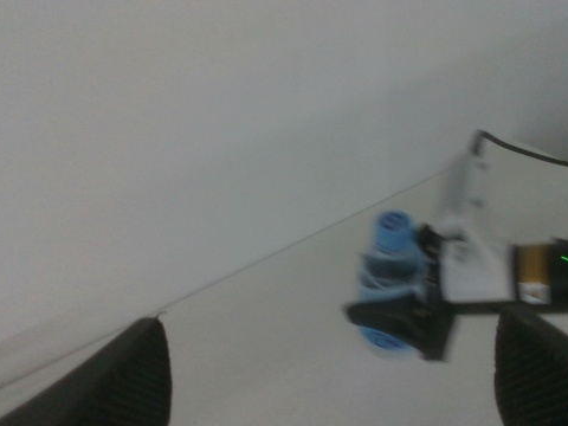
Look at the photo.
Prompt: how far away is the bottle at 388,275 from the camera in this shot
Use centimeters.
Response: Close to 43.4 centimeters.

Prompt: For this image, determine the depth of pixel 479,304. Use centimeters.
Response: The depth is 38.9 centimeters.

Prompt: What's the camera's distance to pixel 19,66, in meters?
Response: 0.485 meters, roughly.

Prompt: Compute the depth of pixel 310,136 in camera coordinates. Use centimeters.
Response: Approximately 67.7 centimeters.

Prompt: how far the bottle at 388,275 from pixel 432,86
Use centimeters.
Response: Close to 39.7 centimeters.

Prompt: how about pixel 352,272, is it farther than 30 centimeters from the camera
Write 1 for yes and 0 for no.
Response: 1

